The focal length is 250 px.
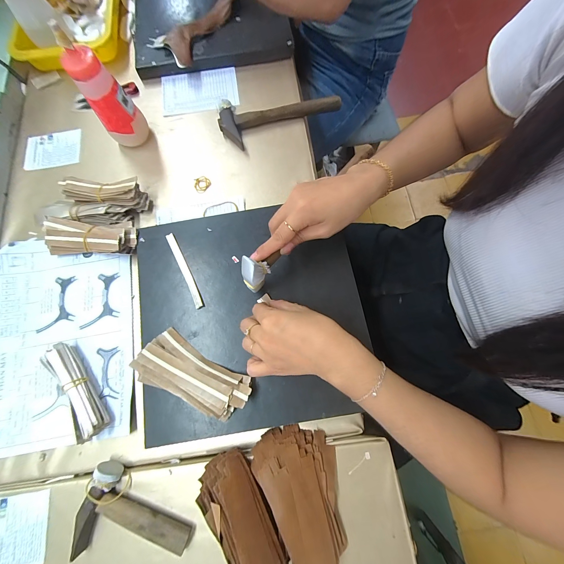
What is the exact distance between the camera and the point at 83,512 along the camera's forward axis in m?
0.287

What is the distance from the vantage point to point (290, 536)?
25.3 cm

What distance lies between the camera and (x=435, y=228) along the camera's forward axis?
0.417 meters

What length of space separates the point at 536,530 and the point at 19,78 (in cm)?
96.5

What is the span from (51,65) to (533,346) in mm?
843

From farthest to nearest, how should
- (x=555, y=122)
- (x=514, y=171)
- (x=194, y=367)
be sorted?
(x=194, y=367) → (x=514, y=171) → (x=555, y=122)

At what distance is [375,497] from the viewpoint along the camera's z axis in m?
0.291

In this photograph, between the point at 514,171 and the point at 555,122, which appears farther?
the point at 514,171

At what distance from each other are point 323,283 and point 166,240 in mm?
240

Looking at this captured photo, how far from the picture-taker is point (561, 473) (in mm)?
184

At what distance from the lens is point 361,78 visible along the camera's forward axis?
0.574 metres

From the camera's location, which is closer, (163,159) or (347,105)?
(163,159)

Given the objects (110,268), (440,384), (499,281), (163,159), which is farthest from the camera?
(163,159)

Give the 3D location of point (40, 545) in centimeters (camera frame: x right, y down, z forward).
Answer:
(-29.1, 31.7, 29.7)

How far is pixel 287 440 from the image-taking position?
302mm

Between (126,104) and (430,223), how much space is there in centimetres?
53.3

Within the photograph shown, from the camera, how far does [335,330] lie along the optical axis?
0.824 ft

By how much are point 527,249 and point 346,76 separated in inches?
23.17

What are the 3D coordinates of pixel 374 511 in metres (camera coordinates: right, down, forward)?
(0.107, 0.268, 0.288)

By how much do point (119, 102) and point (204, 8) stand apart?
1.069 ft

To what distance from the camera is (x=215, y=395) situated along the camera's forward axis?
0.963 ft

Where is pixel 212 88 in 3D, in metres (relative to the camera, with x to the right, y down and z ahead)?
(-0.130, -0.364, 0.466)
